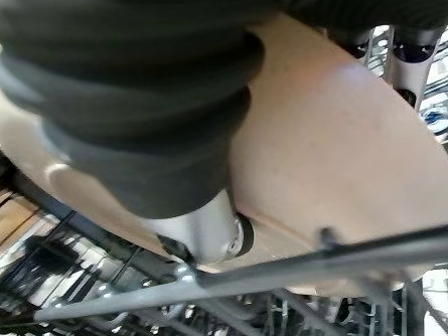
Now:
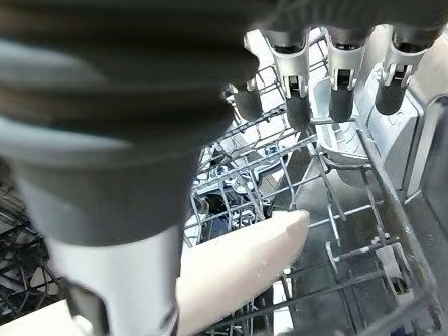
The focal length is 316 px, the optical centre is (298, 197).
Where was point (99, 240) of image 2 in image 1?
on the gripper
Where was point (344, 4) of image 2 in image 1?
on the gripper
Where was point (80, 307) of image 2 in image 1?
on the gripper
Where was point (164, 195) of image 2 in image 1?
on the gripper
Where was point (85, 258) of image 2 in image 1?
on the gripper
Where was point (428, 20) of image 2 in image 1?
on the gripper
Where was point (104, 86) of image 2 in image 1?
on the gripper
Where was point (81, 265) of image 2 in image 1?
on the gripper
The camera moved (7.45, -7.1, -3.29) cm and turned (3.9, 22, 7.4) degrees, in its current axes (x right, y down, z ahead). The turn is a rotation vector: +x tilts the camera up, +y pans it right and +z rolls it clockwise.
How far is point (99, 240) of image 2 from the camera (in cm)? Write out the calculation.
Match in image 1: it moves with the camera, so can't triangulate
Depth by eye ≈ 6.2 cm
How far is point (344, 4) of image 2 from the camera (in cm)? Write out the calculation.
Match in image 1: it moves with the camera, so can't triangulate
Depth by eye ≈ 6.8 cm
